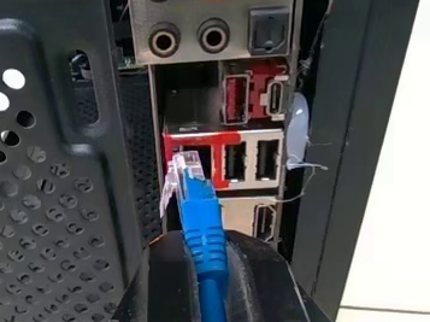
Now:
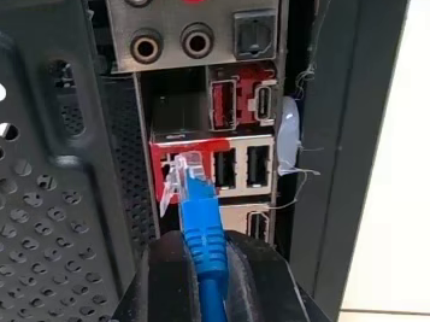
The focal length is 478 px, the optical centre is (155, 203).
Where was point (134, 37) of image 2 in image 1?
[152, 31]
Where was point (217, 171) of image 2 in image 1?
[227, 164]
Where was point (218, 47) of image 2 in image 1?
[233, 42]
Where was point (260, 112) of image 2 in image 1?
[272, 107]
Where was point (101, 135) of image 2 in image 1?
[116, 125]
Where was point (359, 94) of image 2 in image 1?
[367, 92]
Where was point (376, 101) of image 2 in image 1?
[383, 100]
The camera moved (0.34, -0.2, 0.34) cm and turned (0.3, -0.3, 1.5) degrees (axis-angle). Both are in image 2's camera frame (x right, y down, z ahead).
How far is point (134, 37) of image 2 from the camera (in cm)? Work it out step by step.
In image 1: (152, 31)
Lens distortion: small
Without the rotation = (152, 31) rotated by (-0.3, 0.3, -1.5) degrees = (150, 34)
Disparity in x = 150 − 134 = 16 px
Pixels from centre = 150 − 155 = -5 px
Depth = (focal length × move right − pixels from centre × move ahead) / disparity = (478 × 0.34 − (-5) × 0.34) / 16 = (162.52 − (-1.7)) / 16 = 164.22 / 16 = 10.3 cm
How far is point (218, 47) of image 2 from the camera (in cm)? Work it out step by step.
In image 1: (233, 42)
Lens distortion: small
Without the rotation = (233, 42) rotated by (-0.3, 0.3, -1.5) degrees = (231, 43)
Disparity in x = 231 − 218 = 13 px
Pixels from centre = 231 − 155 = 76 px
Depth = (focal length × move right − pixels from centre × move ahead) / disparity = (478 × 0.34 − 76 × 0.34) / 13 = (162.52 − 25.84) / 13 = 136.68 / 13 = 10.5 cm
